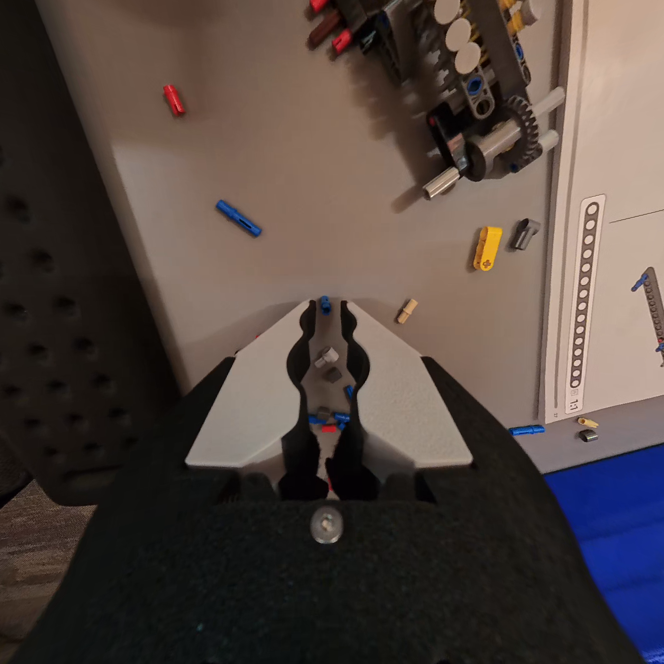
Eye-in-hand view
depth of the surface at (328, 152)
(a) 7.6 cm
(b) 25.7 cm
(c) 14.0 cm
(c) 14.0 cm
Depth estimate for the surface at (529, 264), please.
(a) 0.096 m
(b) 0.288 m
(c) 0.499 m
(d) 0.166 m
(d) 0.166 m
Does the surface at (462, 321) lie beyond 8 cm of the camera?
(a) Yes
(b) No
(a) Yes
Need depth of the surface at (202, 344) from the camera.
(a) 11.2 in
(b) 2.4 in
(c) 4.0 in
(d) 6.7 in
(d) 6.7 in
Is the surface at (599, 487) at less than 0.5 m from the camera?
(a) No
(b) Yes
(b) Yes
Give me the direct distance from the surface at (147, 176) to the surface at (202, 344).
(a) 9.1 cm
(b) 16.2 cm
(a) 9.1 cm
